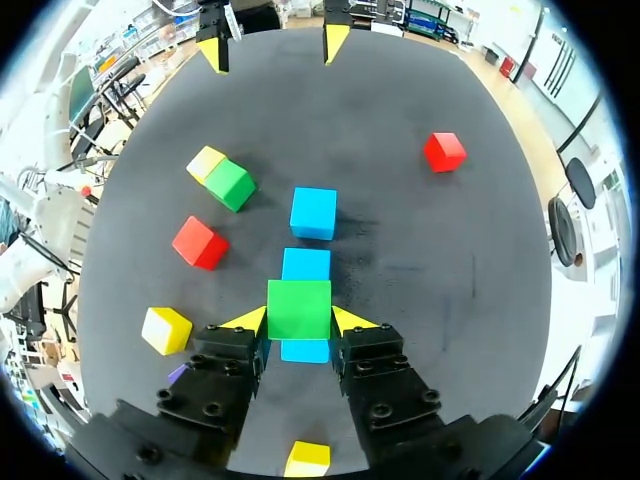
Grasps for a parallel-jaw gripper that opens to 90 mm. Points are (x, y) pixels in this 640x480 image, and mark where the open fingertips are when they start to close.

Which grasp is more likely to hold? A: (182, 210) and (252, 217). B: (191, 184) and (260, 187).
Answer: B

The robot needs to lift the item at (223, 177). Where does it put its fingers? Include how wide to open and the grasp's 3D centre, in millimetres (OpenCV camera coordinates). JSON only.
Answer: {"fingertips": [[204, 202], [242, 162]], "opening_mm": 53, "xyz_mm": [-78, -47, 184]}

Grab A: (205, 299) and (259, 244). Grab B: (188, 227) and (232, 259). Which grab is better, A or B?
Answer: B

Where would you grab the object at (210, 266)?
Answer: [[183, 222], [232, 279]]

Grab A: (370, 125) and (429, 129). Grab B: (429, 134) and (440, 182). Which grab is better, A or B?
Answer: B

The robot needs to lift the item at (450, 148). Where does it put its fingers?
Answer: [[421, 162], [464, 161]]

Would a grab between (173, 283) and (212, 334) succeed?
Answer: No

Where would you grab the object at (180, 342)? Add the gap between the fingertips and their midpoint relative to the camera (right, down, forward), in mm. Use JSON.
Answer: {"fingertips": [[167, 357], [191, 308]], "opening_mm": 60, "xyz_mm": [-111, 88, 143]}

